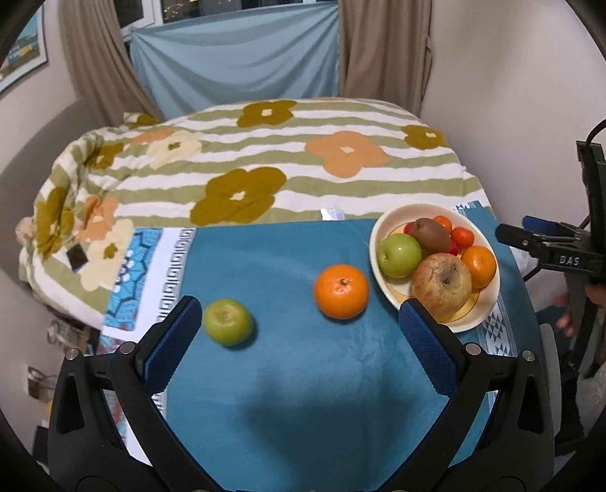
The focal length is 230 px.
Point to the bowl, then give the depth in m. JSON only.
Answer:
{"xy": [489, 303], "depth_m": 0.213}

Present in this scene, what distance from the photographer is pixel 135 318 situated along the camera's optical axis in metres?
0.244

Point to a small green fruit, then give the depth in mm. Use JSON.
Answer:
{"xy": [227, 322], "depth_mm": 209}

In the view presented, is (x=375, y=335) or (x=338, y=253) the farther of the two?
(x=338, y=253)

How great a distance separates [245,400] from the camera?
7.59 inches

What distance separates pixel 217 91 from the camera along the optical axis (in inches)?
47.59

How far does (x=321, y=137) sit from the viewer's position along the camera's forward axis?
2.717 feet

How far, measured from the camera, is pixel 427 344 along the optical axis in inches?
2.98

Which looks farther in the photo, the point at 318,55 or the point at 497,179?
the point at 318,55

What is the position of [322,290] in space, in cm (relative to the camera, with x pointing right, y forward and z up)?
(2.2, 23.3, -6.0)

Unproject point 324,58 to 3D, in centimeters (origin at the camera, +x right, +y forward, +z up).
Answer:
(14.2, 112.9, 105.8)

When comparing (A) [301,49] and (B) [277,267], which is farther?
(A) [301,49]

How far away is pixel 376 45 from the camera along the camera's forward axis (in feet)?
3.013

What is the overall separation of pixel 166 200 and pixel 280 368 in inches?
26.46

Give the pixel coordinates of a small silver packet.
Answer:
(332,214)

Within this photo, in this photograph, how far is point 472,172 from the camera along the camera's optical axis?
84.6 cm

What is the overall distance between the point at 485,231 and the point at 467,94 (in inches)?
35.04

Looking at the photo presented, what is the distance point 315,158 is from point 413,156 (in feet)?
1.214

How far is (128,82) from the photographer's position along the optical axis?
0.916 m

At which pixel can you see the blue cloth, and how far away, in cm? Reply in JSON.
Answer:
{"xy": [284, 379], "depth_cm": 21.0}

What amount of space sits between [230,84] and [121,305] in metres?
1.402
